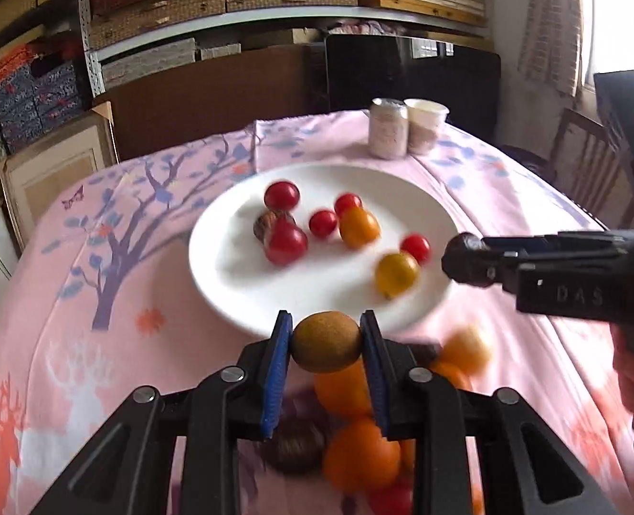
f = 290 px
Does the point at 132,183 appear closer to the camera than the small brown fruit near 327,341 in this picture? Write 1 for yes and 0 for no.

0

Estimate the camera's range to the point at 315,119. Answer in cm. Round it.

Maybe 58 centimetres.

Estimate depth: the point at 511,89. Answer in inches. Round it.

44 inches from the camera.

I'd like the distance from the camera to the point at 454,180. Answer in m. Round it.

I'd estimate 0.39 metres.

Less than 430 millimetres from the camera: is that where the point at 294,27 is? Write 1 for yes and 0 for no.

0

